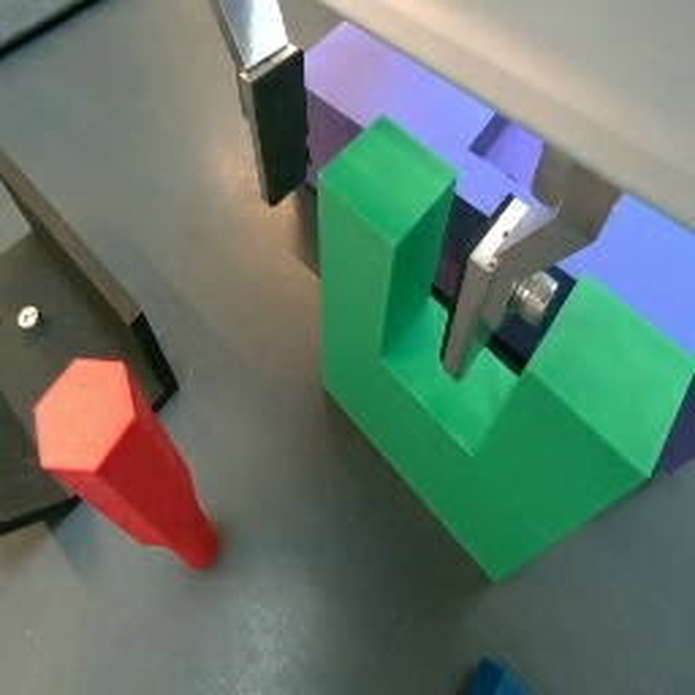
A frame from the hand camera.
**How far is pixel [332, 256] away from pixel [199, 77]? [millimeters]**
I get 231 mm.

**Is distance camera to pixel [519, 441] smaller than 200 mm?**
yes

**Depth reading at pixel [386, 547]? [millimeters]**
178 mm or so.

**Depth reading at pixel [199, 77]? [millimeters]**
306 mm.

**What's the camera's distance to pixel [378, 595]? [millimeters]**
Roughly 171 mm.

**I'd like the distance from the camera to pixel [422, 96]. [millimeters]**
Its depth is about 213 mm.

**What's the as-the-crow-flies distance from pixel [422, 96] to pixel [378, 595]? [millimeters]**
About 178 mm, straight-line.

**Tell me which of pixel [332, 256] and pixel [335, 625] sits nearer to the lens.**
Closer: pixel [332, 256]

